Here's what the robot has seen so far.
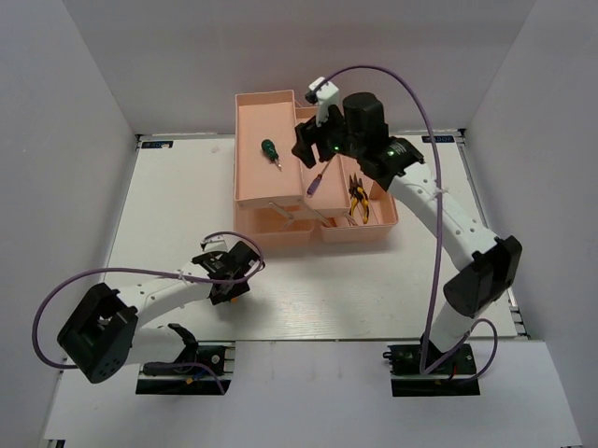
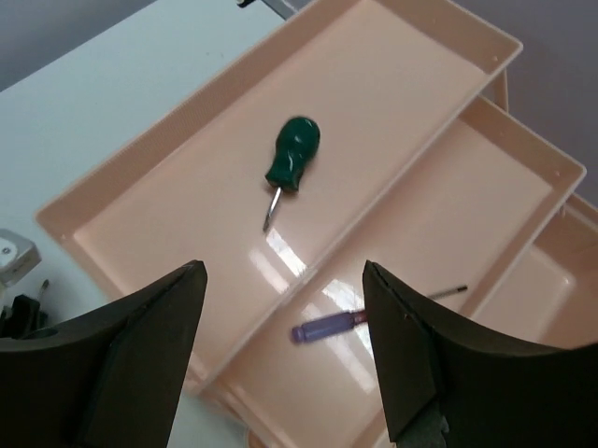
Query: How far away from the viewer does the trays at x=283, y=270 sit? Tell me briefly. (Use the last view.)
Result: 10.9 inches.
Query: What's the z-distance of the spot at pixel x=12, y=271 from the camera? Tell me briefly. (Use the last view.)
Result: The depth is 12.8 inches.
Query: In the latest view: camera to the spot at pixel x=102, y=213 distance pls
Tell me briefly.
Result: It's about 11.4 inches away.
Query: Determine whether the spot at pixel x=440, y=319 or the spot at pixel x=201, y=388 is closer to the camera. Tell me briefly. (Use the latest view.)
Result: That's the spot at pixel x=440, y=319.
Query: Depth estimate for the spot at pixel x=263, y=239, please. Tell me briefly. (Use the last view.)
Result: About 11.2 inches from the camera.
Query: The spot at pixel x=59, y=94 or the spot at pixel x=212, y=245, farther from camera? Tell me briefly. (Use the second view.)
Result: The spot at pixel x=59, y=94.
